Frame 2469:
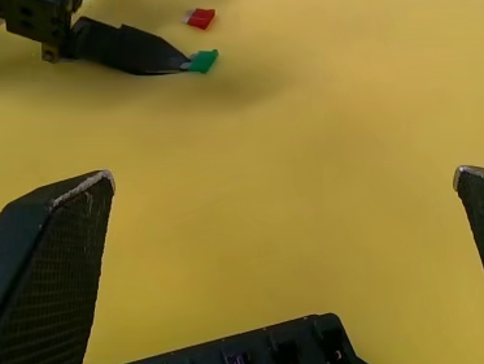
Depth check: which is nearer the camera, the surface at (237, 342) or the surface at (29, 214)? The surface at (29, 214).
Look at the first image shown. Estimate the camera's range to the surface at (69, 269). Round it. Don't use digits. Eight centimetres.
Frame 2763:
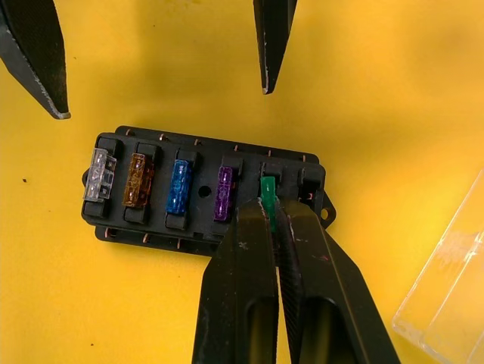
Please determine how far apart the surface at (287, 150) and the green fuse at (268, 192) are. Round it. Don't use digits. Four centimetres.
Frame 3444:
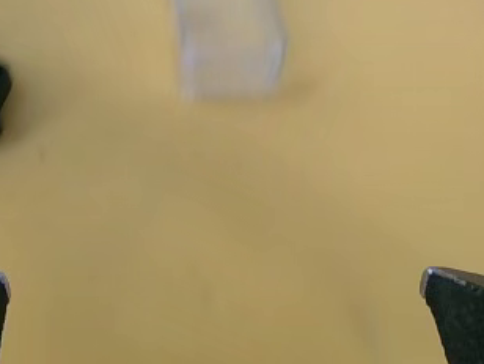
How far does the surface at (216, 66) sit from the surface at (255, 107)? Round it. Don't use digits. Two centimetres.
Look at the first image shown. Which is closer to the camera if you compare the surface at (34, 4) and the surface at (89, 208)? The surface at (89, 208).
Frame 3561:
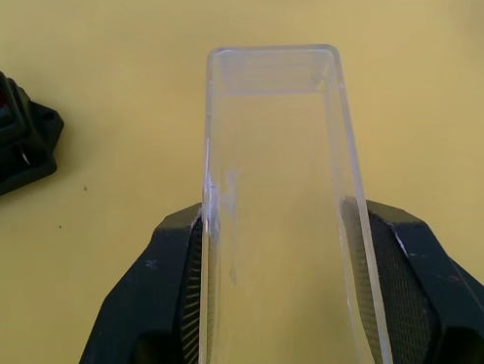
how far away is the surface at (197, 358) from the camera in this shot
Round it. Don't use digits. Seven centimetres.
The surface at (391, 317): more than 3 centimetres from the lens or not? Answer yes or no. Yes.
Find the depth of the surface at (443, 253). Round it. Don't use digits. Seven centimetres.
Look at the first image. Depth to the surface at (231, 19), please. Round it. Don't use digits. Thirty-two centimetres.
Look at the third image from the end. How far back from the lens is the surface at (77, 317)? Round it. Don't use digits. Thirteen centimetres.
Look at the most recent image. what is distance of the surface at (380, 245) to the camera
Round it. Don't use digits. Eight centimetres.
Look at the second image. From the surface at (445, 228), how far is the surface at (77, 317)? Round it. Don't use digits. Eighteen centimetres.
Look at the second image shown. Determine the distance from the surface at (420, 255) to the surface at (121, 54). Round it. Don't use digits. Eighteen centimetres.
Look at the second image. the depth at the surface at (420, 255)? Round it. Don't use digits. Fourteen centimetres.
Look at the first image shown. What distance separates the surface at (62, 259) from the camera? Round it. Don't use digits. Eight centimetres.
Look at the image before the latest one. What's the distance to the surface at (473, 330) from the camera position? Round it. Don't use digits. Nine centimetres.
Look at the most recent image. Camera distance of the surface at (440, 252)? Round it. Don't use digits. Seven centimetres.
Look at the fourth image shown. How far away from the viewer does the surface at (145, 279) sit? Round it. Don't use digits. Six centimetres.
